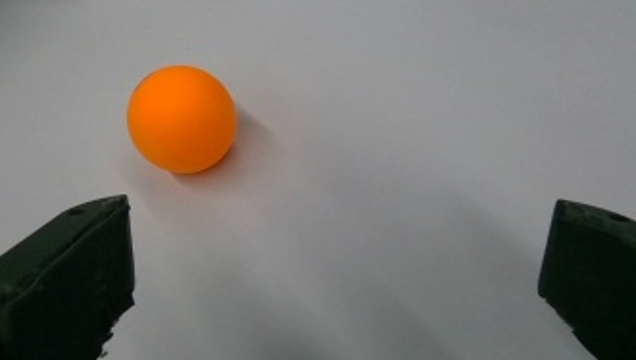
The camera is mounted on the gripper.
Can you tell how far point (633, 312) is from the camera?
approximately 7.2 cm
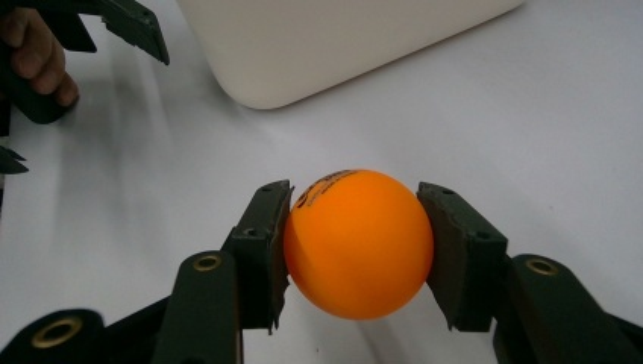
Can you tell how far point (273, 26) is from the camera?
approximately 16.3 cm
